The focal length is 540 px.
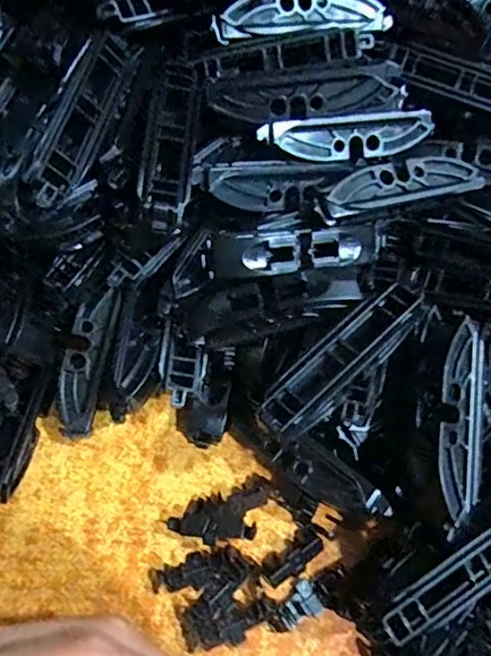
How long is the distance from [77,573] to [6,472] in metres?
0.050

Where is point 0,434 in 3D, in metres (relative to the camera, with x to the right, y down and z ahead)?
(-0.104, 0.045, 0.231)

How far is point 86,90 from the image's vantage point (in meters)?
0.208

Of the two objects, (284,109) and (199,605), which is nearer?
(199,605)

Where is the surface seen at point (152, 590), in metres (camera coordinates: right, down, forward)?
(-0.037, 0.105, 0.215)

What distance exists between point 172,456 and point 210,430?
22 millimetres

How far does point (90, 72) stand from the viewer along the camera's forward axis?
0.210 metres

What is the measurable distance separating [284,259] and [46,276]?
0.336ft

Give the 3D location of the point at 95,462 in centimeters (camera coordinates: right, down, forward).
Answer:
(-6.7, 6.0, 24.2)

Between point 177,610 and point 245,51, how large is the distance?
0.771 feet

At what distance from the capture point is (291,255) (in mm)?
217

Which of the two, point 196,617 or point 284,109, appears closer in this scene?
point 196,617

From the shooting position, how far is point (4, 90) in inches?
10.18

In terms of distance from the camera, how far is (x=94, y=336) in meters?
0.243

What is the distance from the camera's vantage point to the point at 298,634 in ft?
0.677

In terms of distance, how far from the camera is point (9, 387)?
0.228 m

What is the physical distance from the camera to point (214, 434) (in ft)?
0.788

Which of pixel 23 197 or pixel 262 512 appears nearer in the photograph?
pixel 23 197

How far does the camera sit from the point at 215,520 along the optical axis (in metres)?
0.217

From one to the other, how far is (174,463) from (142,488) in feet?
0.057
